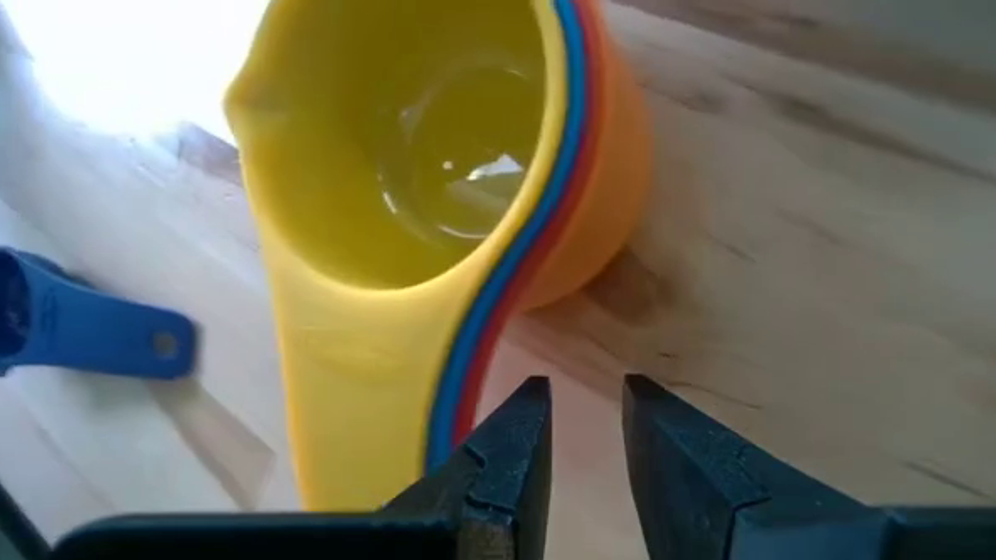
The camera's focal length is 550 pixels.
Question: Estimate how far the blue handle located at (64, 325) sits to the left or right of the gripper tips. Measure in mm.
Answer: 211 millimetres left

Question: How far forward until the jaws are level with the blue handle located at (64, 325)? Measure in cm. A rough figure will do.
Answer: 11 centimetres

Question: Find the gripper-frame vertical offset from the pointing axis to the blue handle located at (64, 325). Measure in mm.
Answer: 32 millimetres down

